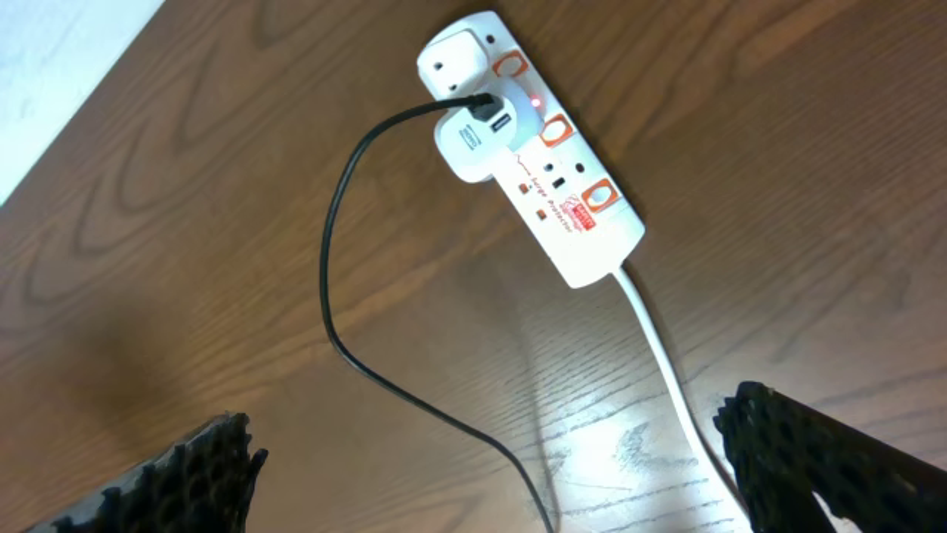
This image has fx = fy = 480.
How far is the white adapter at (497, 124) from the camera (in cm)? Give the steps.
Physical size ~ 20.6 cm
Endpoints: (435, 36), (604, 275)
Size in the image = sqrt((604 - 435)**2 + (275 - 36)**2) = 293 px
Distance = focal length * physical size / size in the image = 480 * 20.6 / 293 = 33.7 cm
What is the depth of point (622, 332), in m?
0.362
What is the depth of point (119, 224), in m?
0.501
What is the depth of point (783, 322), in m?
0.327
